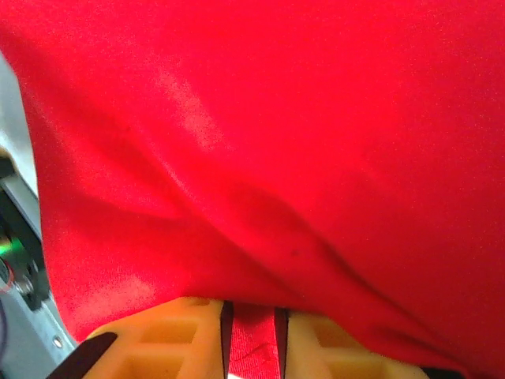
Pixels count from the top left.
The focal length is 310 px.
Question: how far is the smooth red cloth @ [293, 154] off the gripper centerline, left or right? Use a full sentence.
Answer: Measured left/right from the fingertips, the smooth red cloth @ [293, 154] sits 9 millimeters right.

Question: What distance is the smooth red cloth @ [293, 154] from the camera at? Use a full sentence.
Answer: The photo places the smooth red cloth @ [293, 154] at a depth of 75 millimeters.

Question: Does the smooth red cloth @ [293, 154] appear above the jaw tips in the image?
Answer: Yes.

